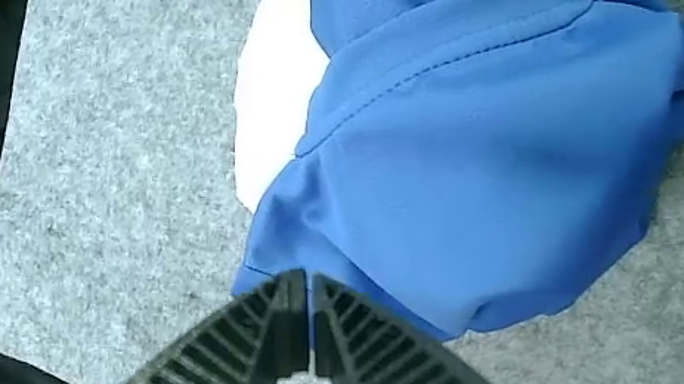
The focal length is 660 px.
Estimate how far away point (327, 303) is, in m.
0.12
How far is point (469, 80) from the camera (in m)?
0.18
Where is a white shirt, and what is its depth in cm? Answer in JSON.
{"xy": [271, 102], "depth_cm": 24.6}
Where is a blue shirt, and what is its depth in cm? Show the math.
Pixel: (495, 114)
Endpoints: (326, 73), (675, 145)
Size in pixels = √((675 - 326)² + (145 - 73)²) = 356 px
Actual size ≈ 10.4 cm
Depth = focal length × actual size / size in pixels = 660 × 10.4 / 356 = 19.3 cm
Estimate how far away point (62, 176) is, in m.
0.39
